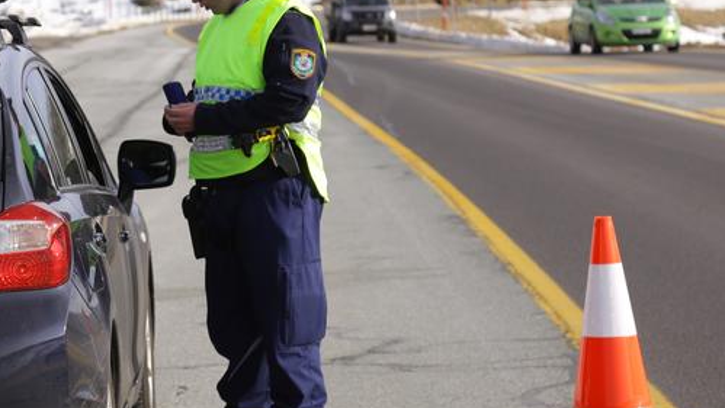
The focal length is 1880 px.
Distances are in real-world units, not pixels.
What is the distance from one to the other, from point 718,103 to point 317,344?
60.5 feet

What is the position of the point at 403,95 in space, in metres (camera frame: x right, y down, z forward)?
(0.58, -1.55, 26.78)

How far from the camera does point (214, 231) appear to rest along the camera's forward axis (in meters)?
5.87

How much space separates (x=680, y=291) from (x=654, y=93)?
16.6 meters

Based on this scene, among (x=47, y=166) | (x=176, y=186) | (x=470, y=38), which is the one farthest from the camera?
(x=470, y=38)

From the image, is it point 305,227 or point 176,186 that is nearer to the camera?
point 305,227

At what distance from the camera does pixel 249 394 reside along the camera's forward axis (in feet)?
19.7

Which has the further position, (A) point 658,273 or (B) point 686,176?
(B) point 686,176

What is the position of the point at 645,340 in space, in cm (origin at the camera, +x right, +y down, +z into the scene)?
(124, 60, 827)

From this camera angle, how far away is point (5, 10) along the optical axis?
4262 centimetres

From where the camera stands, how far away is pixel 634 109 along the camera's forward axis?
23.2 m

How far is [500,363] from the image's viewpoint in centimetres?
772

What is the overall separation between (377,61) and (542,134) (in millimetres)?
18901

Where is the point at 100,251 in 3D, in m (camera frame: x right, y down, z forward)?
(-0.70, 0.13, 4.99)

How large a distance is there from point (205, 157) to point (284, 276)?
0.46 metres

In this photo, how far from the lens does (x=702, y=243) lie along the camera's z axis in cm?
1132

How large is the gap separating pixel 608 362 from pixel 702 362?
1280mm

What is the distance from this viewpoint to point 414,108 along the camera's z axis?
78.7ft

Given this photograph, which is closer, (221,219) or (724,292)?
(221,219)

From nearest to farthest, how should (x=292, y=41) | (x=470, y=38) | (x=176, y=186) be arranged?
1. (x=292, y=41)
2. (x=176, y=186)
3. (x=470, y=38)

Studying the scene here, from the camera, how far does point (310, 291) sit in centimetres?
580

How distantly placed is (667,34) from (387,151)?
23.2 m

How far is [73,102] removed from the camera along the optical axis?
20.4 feet
